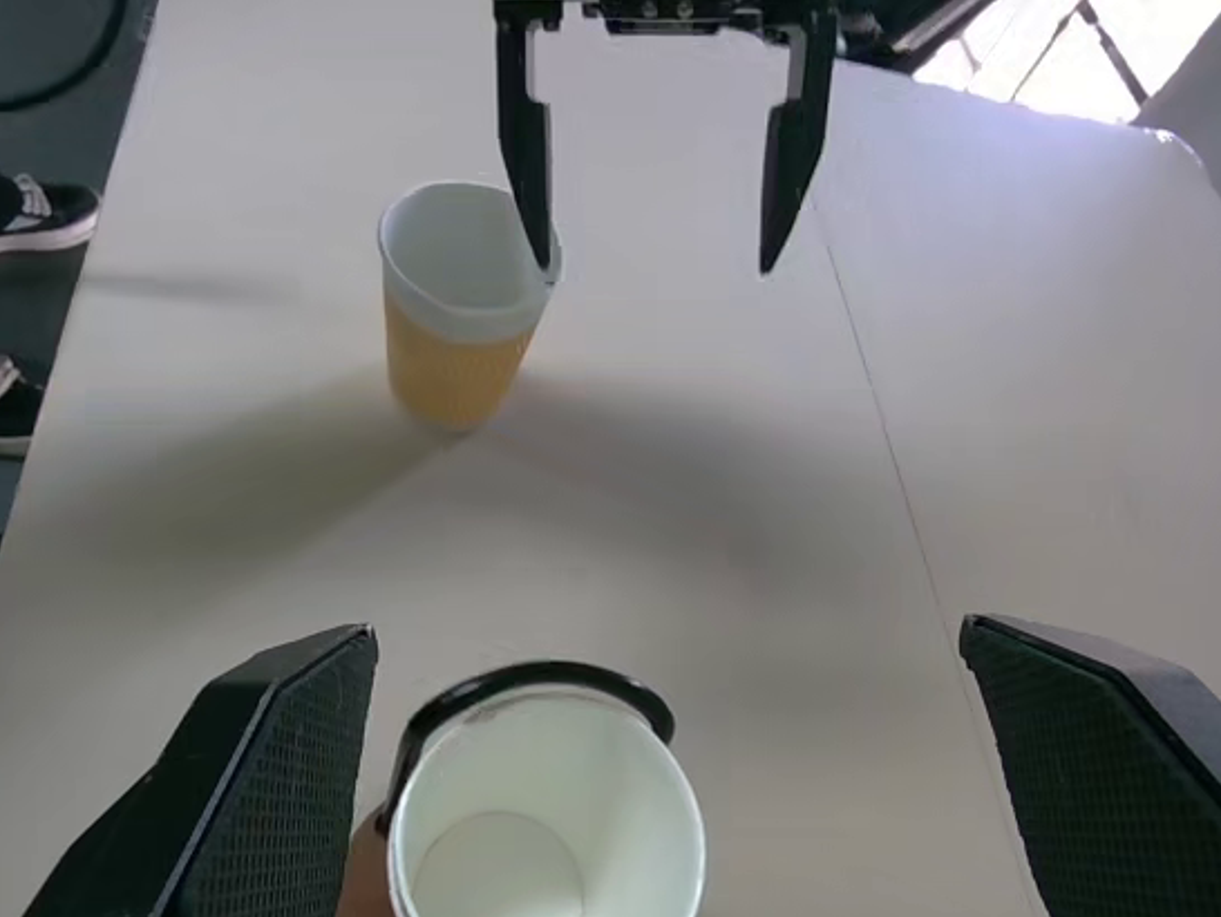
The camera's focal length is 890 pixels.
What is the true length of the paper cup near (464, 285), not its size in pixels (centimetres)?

Approx. 10.1 cm.

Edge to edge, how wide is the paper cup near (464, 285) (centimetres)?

Approx. 6.0 cm.

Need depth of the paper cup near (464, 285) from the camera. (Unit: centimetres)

Approx. 36.1 cm.

